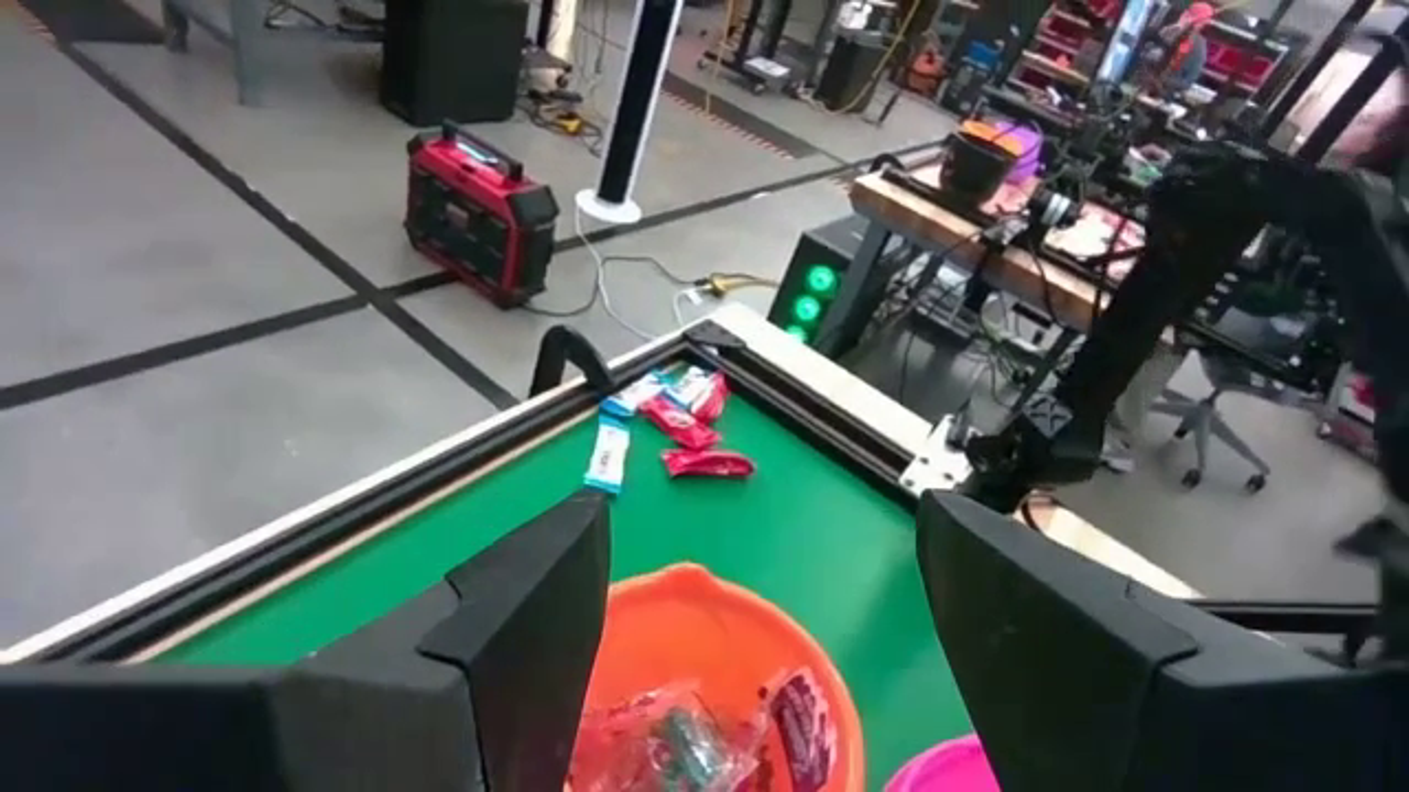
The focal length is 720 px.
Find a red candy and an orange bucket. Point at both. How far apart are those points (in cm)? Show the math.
Red candy: pixel (692, 436), depth ~ 70.7 cm
Orange bucket: pixel (696, 630), depth ~ 41.8 cm
Gap across the image ~ 10.0 cm
Depth gap = 70.7 - 41.8 = 28.9 cm
Total distance = sqrt(gap across the image**2 + depth gap**2) = sqrt(10.0**2 + 28.9**2) = 30.6 cm
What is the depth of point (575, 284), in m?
2.641
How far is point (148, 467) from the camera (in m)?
1.506
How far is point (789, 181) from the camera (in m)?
4.336
